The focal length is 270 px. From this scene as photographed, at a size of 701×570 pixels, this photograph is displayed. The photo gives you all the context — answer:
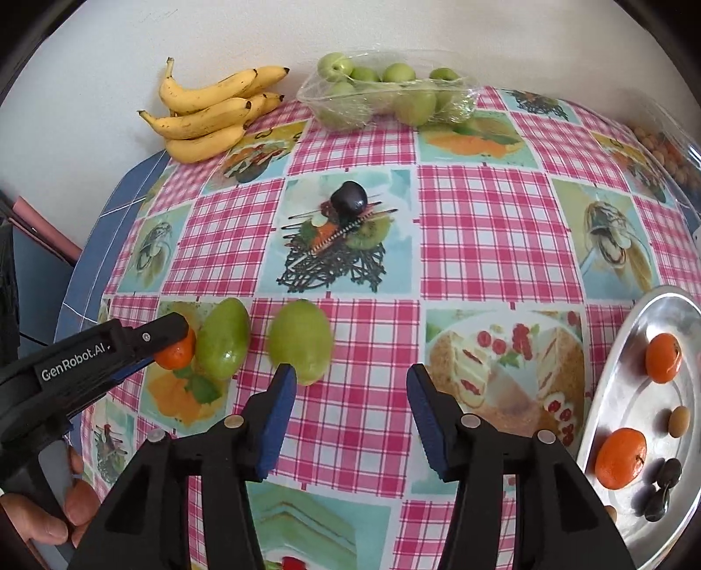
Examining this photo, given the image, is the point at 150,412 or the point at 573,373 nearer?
the point at 573,373

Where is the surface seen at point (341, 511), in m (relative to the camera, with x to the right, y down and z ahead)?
(-0.005, 0.131, 0.130)

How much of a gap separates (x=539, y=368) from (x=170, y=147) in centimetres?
52.5

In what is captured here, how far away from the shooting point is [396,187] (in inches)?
8.13

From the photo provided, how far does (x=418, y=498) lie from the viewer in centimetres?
12.4

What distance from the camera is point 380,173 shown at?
0.705ft

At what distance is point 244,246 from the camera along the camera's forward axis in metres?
0.223

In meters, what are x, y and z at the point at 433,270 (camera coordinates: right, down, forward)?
(0.057, -0.021, 0.175)

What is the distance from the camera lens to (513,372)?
138 mm

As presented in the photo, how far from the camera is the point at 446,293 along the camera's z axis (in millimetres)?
166

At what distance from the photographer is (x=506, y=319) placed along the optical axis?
15.0 cm

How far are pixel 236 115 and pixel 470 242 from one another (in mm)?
311

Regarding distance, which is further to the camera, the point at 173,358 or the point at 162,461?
the point at 173,358

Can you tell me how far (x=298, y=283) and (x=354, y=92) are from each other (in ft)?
0.599

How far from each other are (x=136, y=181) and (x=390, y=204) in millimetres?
559

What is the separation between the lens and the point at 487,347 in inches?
5.81

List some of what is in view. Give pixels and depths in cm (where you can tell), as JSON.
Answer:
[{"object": "silver tray", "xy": [631, 390]}, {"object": "dark plum", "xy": [348, 197], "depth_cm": 18.9}]

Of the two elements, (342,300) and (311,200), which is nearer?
(342,300)
